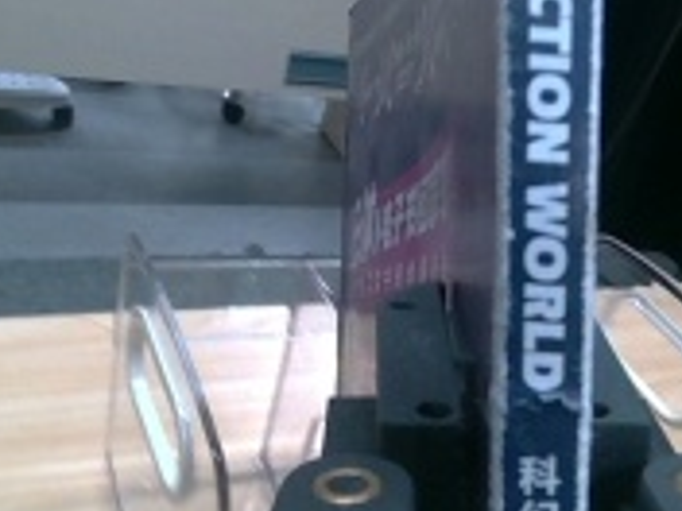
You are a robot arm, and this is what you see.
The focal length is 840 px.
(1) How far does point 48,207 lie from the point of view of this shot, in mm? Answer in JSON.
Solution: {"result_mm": 1767}
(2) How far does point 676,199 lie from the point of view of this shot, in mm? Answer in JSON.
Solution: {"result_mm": 1728}
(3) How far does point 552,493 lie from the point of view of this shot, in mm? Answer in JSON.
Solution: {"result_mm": 65}
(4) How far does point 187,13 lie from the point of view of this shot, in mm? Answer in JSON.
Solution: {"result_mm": 1559}
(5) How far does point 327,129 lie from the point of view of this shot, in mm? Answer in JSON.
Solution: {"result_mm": 2408}
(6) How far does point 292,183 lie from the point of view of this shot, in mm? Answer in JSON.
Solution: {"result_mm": 2104}
